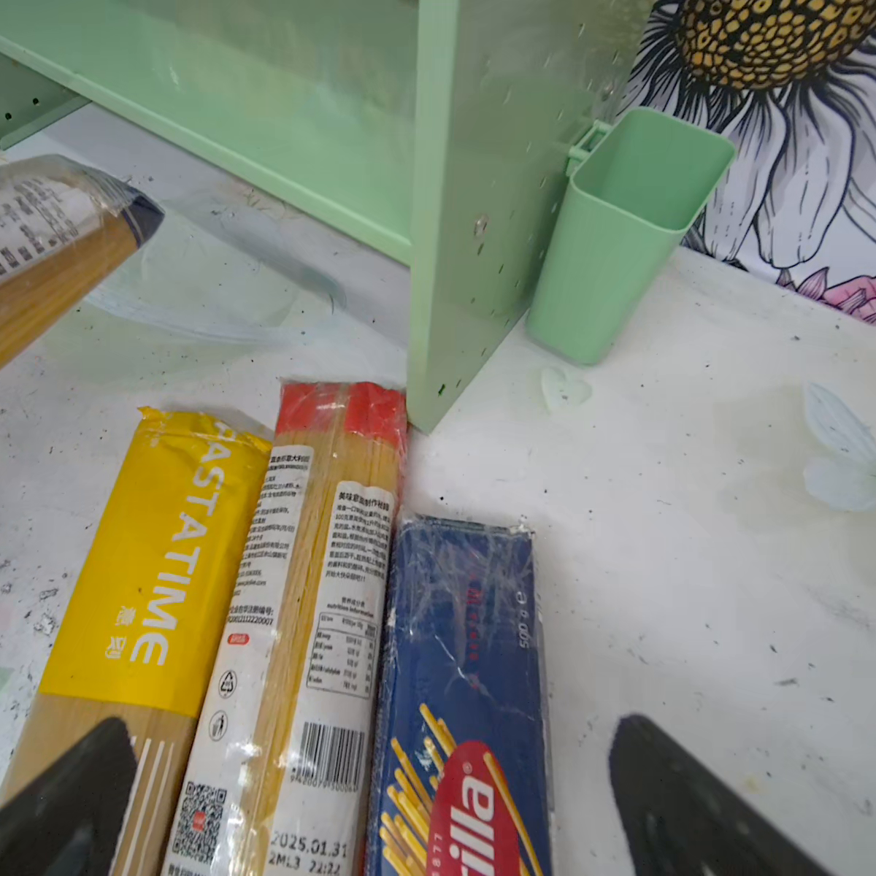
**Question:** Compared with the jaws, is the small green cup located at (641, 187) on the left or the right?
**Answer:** Right.

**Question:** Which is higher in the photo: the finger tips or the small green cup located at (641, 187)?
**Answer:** The small green cup located at (641, 187).

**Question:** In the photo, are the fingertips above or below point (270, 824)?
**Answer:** Above.

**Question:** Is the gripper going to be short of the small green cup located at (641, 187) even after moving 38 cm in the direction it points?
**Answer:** No.

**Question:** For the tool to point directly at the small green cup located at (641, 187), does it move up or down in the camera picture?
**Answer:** Up.

